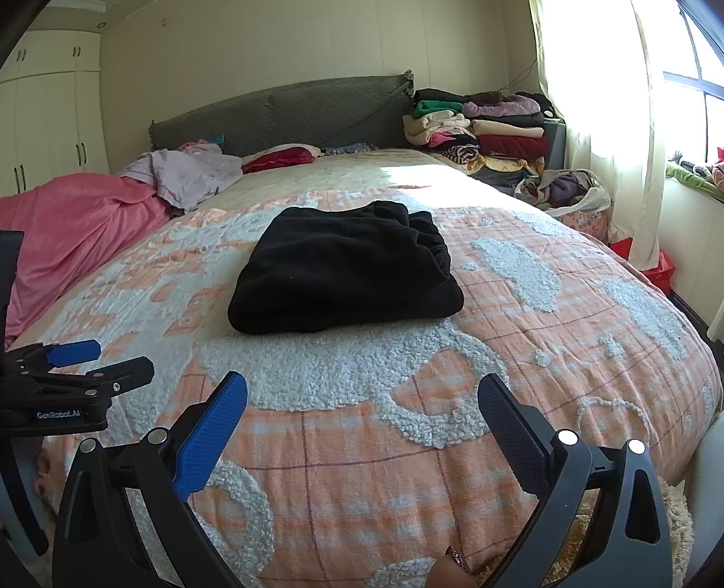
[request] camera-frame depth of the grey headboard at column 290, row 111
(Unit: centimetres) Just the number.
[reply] 178
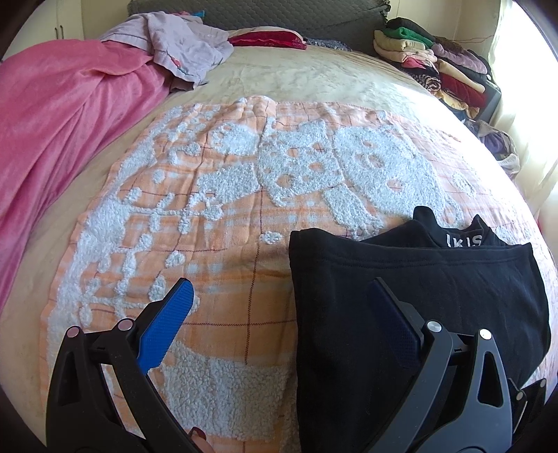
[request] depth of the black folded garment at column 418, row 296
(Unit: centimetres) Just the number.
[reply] 14
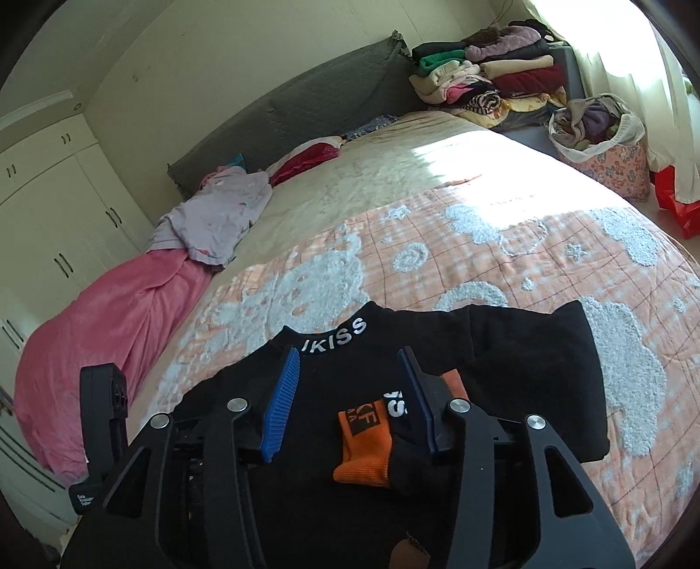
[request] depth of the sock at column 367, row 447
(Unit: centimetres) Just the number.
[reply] 21
